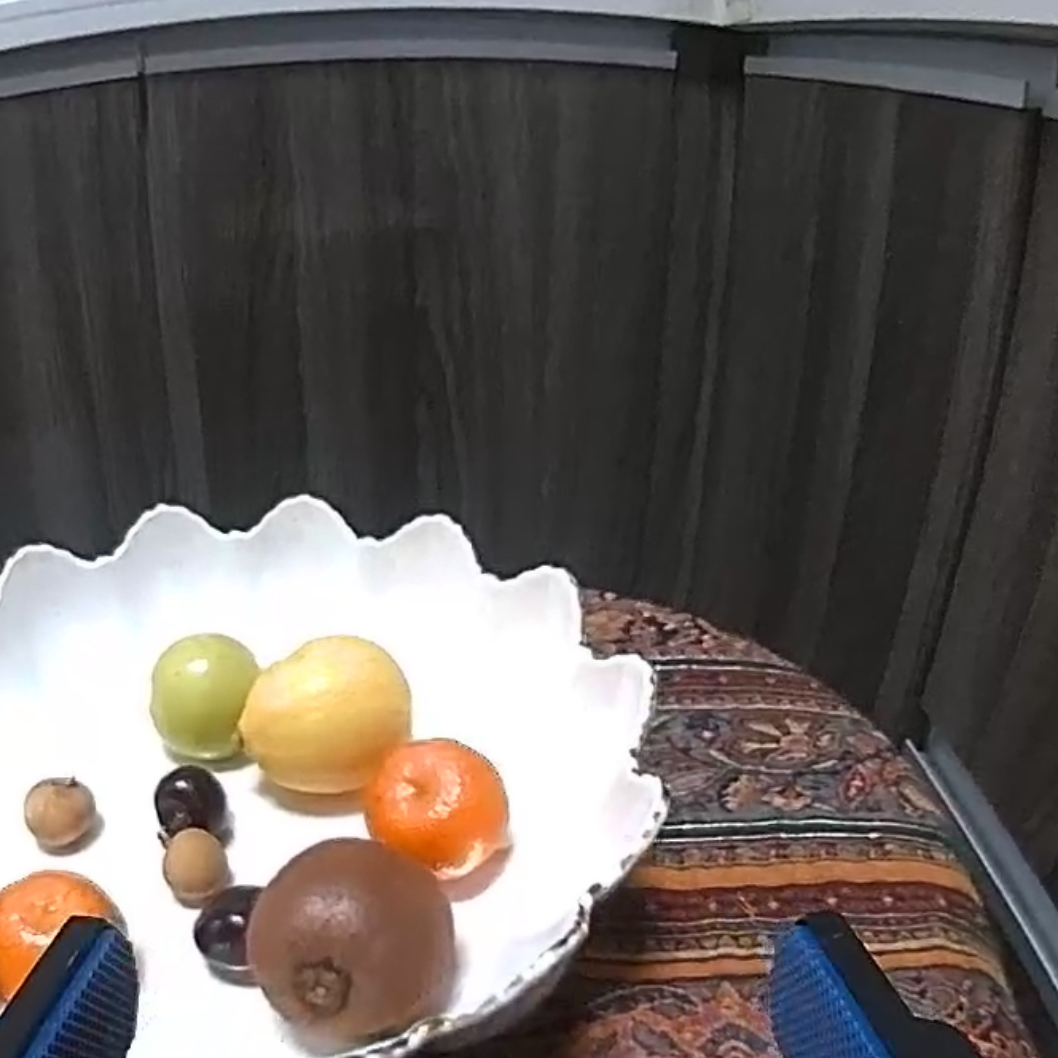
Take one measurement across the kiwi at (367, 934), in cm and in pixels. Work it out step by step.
True span ≈ 5.7 cm
Edges: (260, 988), (447, 895)
Apparent span = √((447 - 260)² + (988 - 895)²) = 209 px
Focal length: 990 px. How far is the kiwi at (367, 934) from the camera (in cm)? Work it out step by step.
Distance = focal length × true span / apparent span = 990 × 5.7 / 209 = 27.0 cm
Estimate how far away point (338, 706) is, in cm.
33.5
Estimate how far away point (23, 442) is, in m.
0.764
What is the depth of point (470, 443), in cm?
80.4
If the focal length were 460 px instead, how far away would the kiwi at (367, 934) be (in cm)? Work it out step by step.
Distance = focal length × true span / apparent span = 460 × 5.7 / 209 = 12.5 cm
